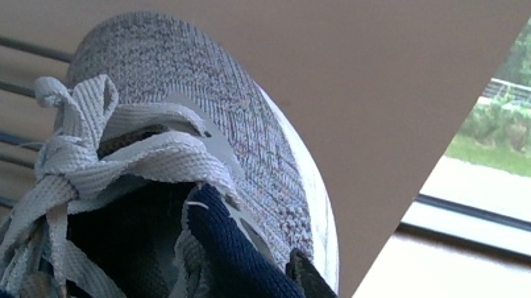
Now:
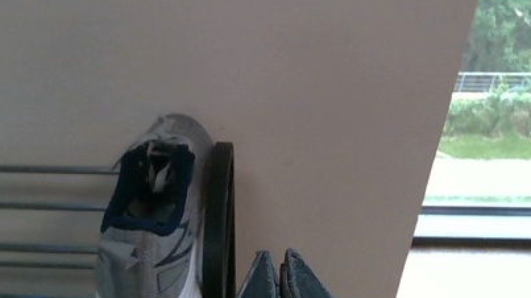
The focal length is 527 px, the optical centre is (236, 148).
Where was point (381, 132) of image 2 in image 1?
[371, 149]
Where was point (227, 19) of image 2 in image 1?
[235, 5]
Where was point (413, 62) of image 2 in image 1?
[420, 89]
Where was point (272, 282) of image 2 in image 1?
on the gripper
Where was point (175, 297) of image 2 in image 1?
out of view
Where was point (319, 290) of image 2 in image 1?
on the gripper
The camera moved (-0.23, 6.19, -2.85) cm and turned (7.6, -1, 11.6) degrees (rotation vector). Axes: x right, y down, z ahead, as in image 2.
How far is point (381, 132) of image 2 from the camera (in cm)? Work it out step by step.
Match in image 1: (371, 149)
Lens distortion: small
Corrected for the turn = (371, 149) rotated by (-7.6, 1, -11.6) degrees = (386, 190)
Shift in y = 190 - 132 = 58 px
Pixels from centre = 190 - 148 = 42 px
Depth = (focal length * move down - pixels from centre * move ahead) / shift = (527 * 6.19 - 42 * (-2.85)) / 58 = (3262.13 - (-119.7)) / 58 = 3381.83 / 58 = 58.3 cm
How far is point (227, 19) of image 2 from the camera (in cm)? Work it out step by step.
Match in image 1: (235, 5)
Lens distortion: small
Corrected for the turn = (235, 5) rotated by (-7.6, 1, -11.6) degrees = (223, 80)
Shift in y = 80 - 19 = 61 px
Pixels from centre = 80 - 148 = -68 px
Depth = (focal length * move down - pixels from centre * move ahead) / shift = (527 * 6.19 - (-68) * (-2.85)) / 61 = (3262.13 - 193.8) / 61 = 3068.33 / 61 = 50.3 cm
